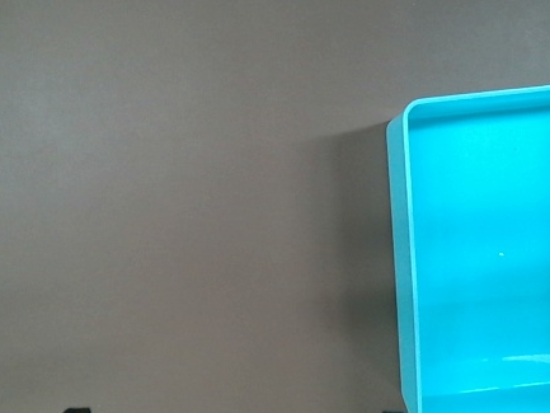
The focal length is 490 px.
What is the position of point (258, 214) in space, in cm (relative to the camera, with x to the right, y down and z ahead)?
(-1.7, 0.8, 49.9)

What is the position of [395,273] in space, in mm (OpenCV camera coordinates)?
(124, 70, 504)

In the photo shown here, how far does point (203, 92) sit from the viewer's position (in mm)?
487

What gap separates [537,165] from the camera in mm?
495

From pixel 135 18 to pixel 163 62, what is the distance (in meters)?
0.048

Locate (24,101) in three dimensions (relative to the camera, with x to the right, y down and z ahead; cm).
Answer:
(-24.5, -10.3, 48.7)

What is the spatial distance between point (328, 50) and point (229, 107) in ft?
0.361

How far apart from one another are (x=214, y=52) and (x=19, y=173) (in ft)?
0.749

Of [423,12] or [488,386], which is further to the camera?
[488,386]

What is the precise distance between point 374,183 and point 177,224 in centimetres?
20.3

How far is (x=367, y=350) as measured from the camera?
51.4cm

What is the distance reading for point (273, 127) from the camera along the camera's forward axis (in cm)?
49.1

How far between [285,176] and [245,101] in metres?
0.082

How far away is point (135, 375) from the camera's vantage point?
515mm

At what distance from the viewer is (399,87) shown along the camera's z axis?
0.488 m

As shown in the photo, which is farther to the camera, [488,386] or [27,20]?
[488,386]

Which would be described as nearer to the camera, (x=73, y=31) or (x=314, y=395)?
(x=73, y=31)

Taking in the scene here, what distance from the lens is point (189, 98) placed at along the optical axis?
19.20 inches

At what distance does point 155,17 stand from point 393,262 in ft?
1.101

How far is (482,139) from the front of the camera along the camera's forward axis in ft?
1.615

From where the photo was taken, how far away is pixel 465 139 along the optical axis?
1.616 ft
